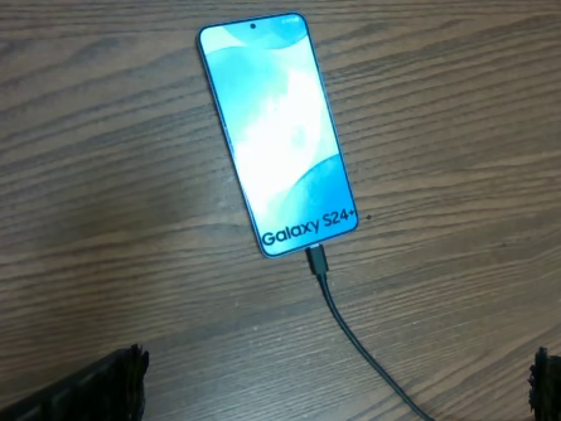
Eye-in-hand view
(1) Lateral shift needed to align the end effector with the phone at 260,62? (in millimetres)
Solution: 54 millimetres left
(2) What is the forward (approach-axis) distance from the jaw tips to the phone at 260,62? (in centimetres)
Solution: about 22.3 centimetres
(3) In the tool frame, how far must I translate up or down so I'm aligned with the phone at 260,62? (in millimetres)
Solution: 51 millimetres up
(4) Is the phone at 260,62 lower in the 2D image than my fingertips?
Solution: no
